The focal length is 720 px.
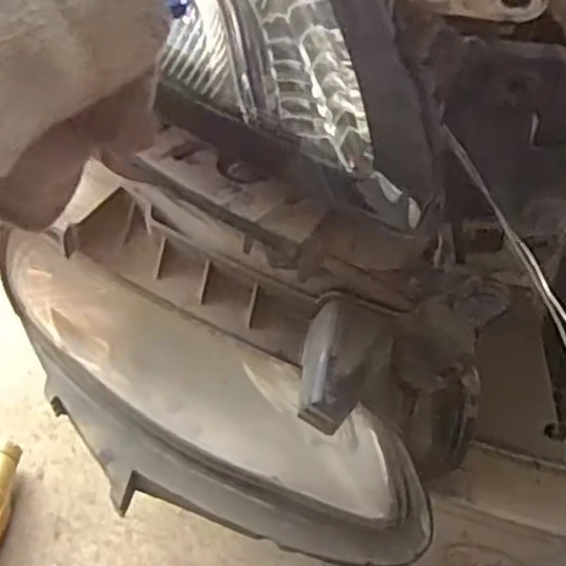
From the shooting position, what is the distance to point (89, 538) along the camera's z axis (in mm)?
1034

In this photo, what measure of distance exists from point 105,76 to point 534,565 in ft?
1.126

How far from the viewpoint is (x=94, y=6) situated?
166mm

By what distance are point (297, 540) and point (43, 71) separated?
25.5 cm

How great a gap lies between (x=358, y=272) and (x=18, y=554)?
36.40 inches

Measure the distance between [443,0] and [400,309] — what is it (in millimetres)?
113

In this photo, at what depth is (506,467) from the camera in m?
0.370

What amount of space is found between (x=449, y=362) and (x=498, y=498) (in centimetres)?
12.5

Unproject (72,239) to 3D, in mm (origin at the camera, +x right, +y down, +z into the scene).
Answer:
(-90, -17, 326)

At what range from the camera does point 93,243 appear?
1.085 ft

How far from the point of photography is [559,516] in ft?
1.161

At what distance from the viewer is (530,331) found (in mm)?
445

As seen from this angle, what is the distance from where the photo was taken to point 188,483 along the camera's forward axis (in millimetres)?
376

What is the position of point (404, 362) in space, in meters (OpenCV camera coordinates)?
(0.049, 0.032, 0.285)

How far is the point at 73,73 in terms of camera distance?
6.59 inches

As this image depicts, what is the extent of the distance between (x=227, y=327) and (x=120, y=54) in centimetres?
14.5

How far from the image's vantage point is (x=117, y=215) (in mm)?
332

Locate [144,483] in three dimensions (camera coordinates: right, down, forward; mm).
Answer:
(-73, 108, 386)
